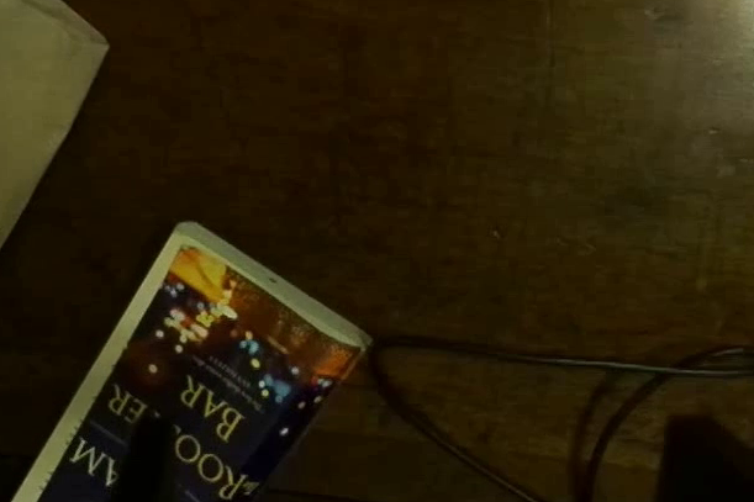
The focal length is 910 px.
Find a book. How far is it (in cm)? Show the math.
Pixel: (200, 389)
Edges: (88, 372), (267, 479)
Size in pixels = sqrt((267 - 88)**2 + (479 - 372)**2) = 209 px
Actual size ~ 10.2 cm
Depth = focal length * actual size / size in pixels = 910 * 10.2 / 209 = 44.4 cm
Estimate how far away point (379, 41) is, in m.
0.40
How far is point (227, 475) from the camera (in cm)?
42.9
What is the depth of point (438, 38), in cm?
39.8
